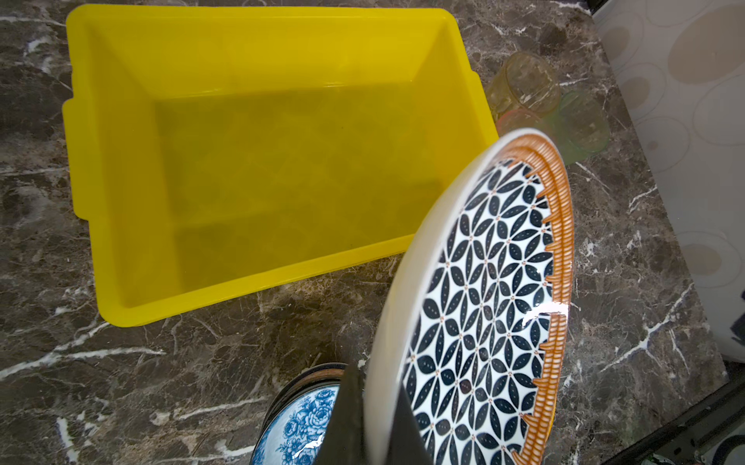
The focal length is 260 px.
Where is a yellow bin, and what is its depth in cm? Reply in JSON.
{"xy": [120, 161], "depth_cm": 21.6}
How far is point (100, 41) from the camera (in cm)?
22.2
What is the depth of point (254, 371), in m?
0.279
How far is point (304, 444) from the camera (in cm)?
23.7
